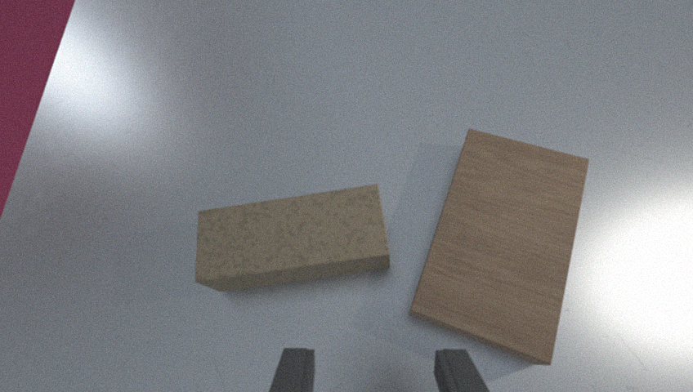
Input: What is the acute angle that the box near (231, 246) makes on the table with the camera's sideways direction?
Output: Roughly 7 degrees
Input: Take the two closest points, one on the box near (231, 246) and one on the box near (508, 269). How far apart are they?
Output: Roughly 2 centimetres
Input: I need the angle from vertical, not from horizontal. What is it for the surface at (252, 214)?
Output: Roughly 90 degrees
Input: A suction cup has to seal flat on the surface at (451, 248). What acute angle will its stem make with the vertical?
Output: Roughly 0 degrees
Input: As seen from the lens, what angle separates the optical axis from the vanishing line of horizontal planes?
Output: Roughly 66 degrees
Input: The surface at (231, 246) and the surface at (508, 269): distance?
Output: Roughly 19 centimetres
